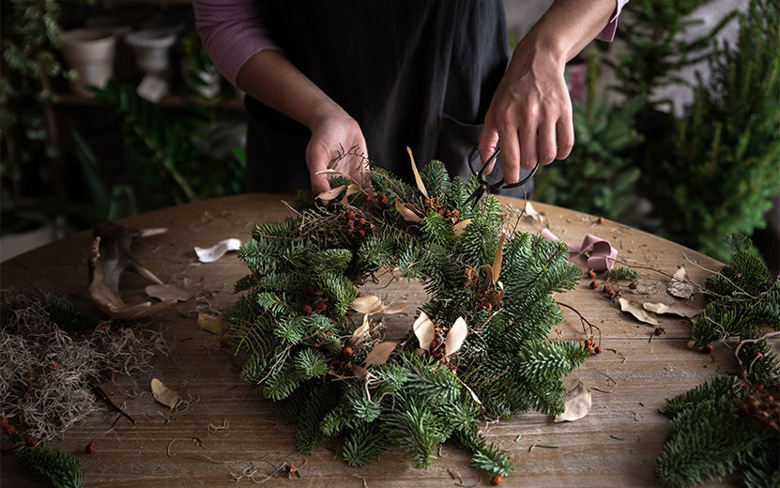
How wide must the gripper open to fit around the white pot at (89,56) (feet)?
0.5
Measure the width of the christmas wreath from the image. Use feet.
1.3
Quick one: is the scissors under 0.3 feet wide?
yes
Tell which is farther away: the scissors or the shelf.
shelf
How far does the camera sit from the ceramic pot at (152,60) (feet)?
6.0
quick check: the pink ribbon or the christmas wreath closer to cam?
christmas wreath
